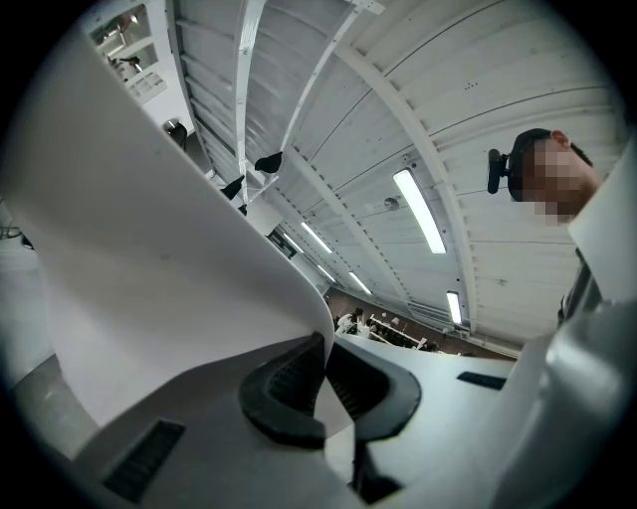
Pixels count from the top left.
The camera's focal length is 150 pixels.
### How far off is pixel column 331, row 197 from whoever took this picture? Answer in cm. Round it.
approx. 263 cm

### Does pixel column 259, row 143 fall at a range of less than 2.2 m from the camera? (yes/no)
yes

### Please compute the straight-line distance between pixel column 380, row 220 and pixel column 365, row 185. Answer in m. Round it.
approx. 0.65 m

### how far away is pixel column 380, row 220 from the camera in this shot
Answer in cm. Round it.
approx. 239 cm

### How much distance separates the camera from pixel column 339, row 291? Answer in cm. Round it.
approx. 432 cm

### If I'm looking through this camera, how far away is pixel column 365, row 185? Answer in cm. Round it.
approx. 204 cm

